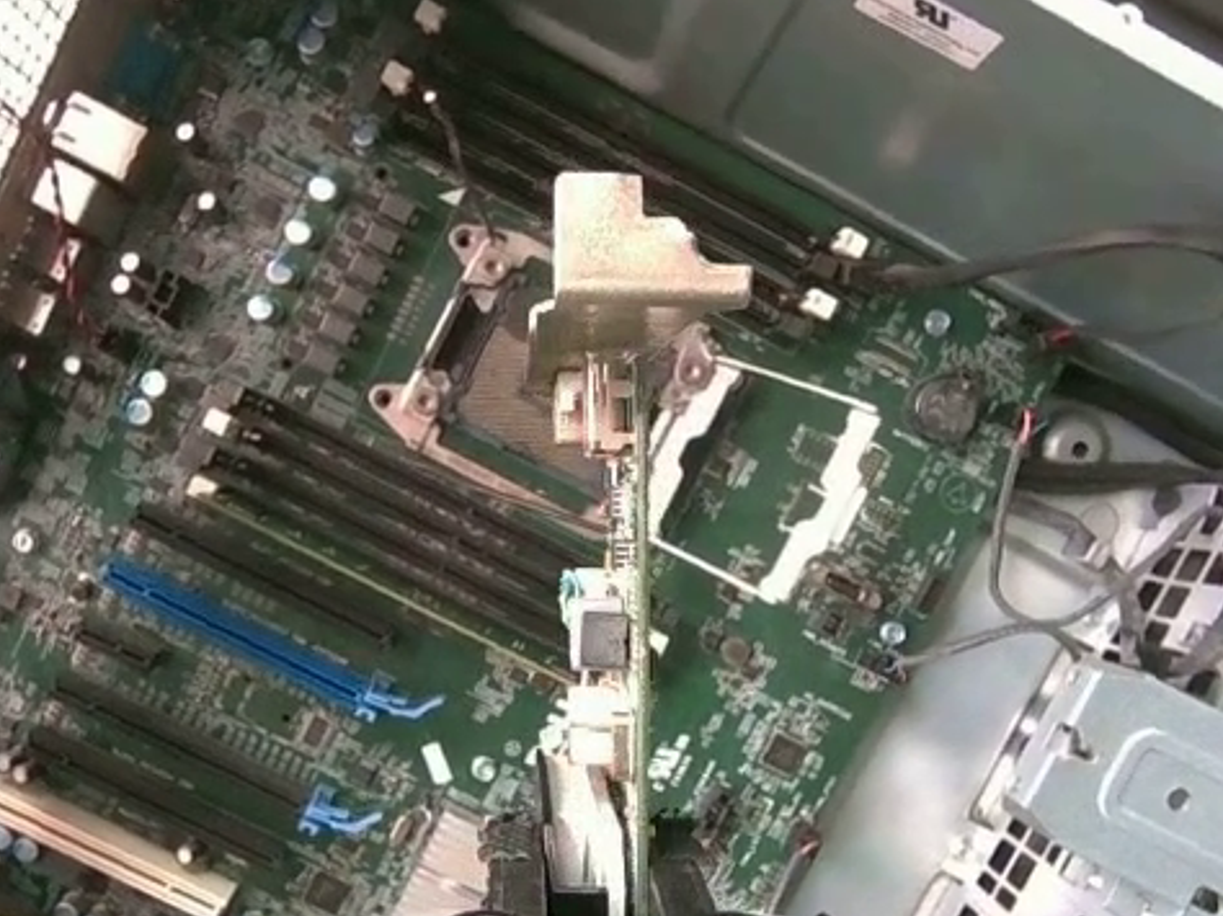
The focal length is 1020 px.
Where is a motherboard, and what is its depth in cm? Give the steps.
Location: (246, 677)
Edges: (33, 348), (859, 761)
Apparent size = sqrt((859 - 33)^2 + (761 - 348)^2) = 923 px
True size: about 29.8 cm
Distance = focal length * true size / apparent size = 1020 * 29.8 / 923 = 32.9 cm
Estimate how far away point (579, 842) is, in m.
0.143
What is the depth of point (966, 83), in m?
0.228
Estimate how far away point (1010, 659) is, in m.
0.352
